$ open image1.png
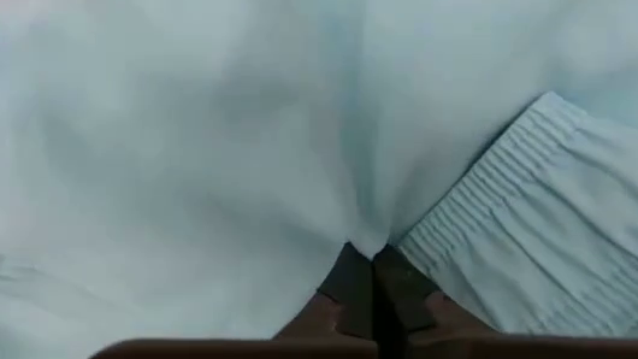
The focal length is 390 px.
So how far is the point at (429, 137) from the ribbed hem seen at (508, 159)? approximately 2.0cm
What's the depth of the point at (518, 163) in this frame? approximately 9.8cm
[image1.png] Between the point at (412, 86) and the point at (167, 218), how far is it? approximately 7.8cm
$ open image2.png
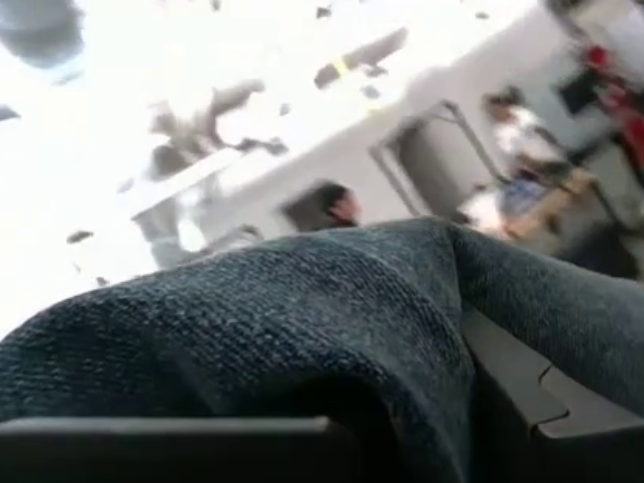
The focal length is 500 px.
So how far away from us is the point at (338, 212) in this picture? approximately 374.9cm
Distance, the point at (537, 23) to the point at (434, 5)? approximately 85.7cm
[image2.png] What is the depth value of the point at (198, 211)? approximately 362.5cm
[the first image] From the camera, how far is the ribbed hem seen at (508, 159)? approximately 9.8cm
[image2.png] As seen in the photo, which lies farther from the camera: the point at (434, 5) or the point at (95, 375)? the point at (434, 5)
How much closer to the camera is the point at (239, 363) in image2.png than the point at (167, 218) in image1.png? 4.7cm
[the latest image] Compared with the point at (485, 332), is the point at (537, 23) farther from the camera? yes
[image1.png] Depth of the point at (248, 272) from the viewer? approximately 11.6cm
